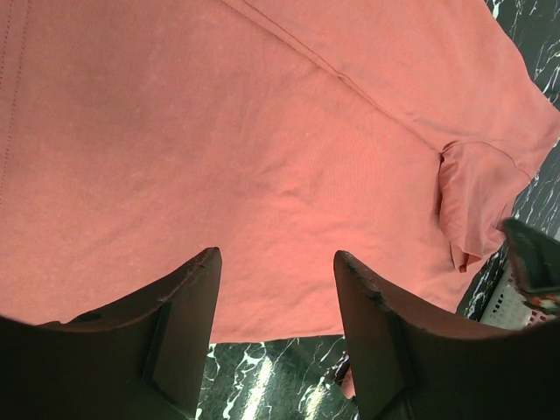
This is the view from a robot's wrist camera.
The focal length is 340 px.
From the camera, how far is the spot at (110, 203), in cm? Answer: 19.7 cm
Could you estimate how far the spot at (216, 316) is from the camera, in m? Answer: 0.271 m
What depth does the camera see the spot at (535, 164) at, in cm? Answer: 52.0 cm
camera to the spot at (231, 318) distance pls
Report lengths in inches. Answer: 11.1 in
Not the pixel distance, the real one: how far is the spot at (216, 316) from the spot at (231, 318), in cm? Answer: 1.5 cm
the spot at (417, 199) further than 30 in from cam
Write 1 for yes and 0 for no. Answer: 0
